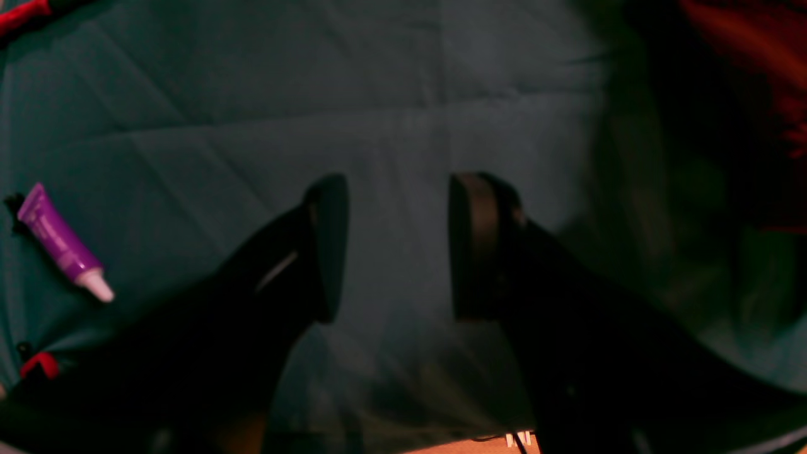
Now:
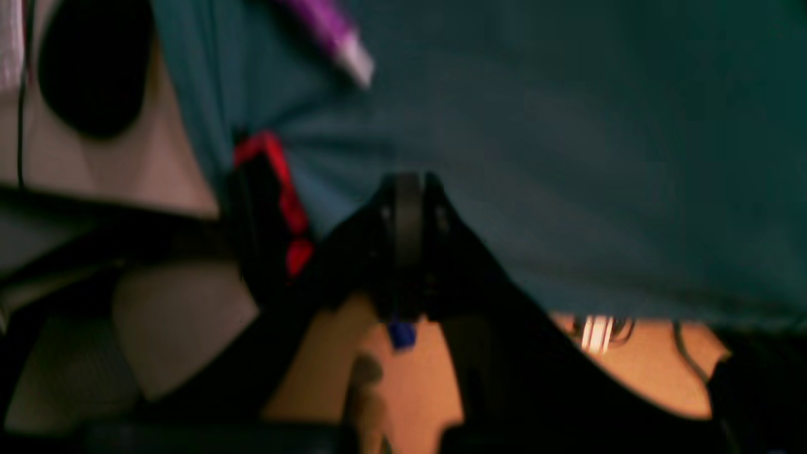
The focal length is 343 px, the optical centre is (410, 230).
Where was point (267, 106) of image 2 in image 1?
[37, 320]
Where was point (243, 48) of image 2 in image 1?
[14, 275]
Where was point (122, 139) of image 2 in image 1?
out of view
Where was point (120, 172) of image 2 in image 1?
out of view
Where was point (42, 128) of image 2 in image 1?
out of view
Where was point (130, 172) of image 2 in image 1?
out of view
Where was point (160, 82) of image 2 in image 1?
out of view
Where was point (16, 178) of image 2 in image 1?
out of view
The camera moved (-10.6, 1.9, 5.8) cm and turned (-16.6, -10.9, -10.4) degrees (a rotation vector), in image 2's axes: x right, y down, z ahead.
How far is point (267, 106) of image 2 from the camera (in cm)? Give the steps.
Same point in image 1: (37, 320)
Lens distortion: too large to triangulate
Depth ~ 18.5 cm
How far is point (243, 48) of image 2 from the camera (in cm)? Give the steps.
Same point in image 1: (14, 275)
Lens distortion: too large to triangulate
Depth ~ 18.1 cm
